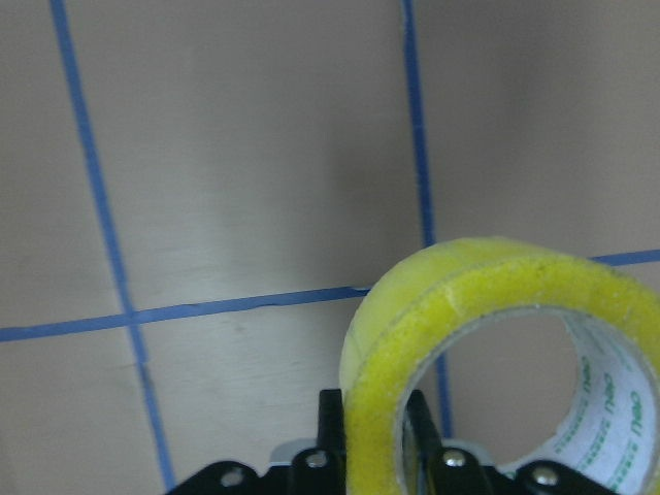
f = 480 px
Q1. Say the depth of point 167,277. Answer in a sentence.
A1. The camera is separated from point 167,277 by 14.0 in.

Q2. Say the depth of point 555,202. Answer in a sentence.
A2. The camera is separated from point 555,202 by 14.3 in.

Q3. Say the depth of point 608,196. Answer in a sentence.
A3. The camera is separated from point 608,196 by 14.4 in.

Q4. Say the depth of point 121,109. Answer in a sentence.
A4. The camera is separated from point 121,109 by 13.1 in.

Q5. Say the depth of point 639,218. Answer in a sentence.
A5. The camera is separated from point 639,218 by 14.6 in.

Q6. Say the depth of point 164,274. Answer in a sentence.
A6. The camera is separated from point 164,274 by 14.0 in.

